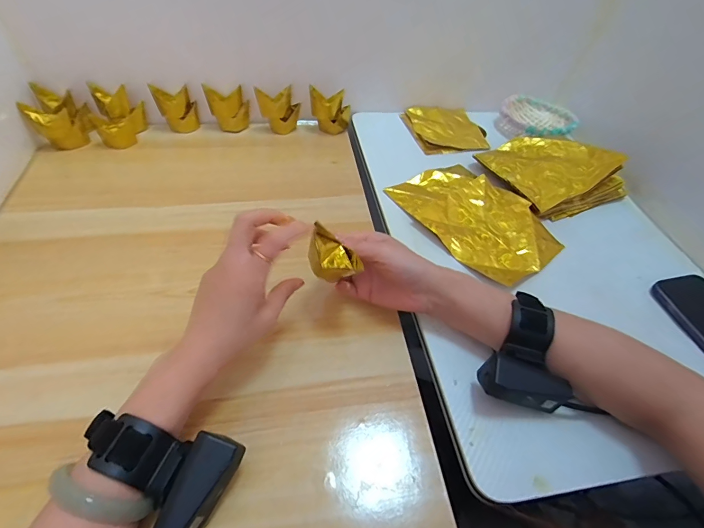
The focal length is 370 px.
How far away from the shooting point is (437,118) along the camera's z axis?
0.663m

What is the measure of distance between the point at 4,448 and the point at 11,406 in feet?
0.114

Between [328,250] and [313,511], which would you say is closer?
[313,511]

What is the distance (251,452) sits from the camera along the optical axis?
29.8 cm

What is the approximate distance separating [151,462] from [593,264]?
504 mm

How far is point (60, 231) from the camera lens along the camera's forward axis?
1.467 ft

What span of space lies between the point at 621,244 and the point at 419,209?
26.2cm

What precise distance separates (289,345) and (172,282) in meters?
0.150

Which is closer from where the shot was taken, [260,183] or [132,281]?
[132,281]

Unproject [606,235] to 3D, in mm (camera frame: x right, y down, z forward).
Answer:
(329, -37, 486)

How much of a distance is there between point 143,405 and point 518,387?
28.5 centimetres

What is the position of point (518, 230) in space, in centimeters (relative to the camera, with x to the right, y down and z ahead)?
(21.3, -4.3, 47.9)

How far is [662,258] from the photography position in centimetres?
48.1

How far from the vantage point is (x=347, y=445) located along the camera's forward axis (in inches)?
12.23

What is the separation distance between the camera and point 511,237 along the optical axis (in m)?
0.475

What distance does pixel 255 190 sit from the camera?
1.759 ft

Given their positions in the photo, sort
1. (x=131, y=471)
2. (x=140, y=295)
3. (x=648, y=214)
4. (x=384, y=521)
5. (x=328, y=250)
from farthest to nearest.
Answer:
(x=648, y=214), (x=140, y=295), (x=328, y=250), (x=384, y=521), (x=131, y=471)

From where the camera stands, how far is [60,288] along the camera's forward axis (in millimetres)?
396

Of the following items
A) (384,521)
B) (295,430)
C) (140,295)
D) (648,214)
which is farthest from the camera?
(648,214)

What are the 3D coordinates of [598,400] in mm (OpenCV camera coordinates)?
(211, 117, 321)

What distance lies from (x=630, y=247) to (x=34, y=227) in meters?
0.741

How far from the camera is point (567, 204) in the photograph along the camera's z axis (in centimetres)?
51.4

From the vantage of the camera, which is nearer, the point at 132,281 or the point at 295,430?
the point at 295,430
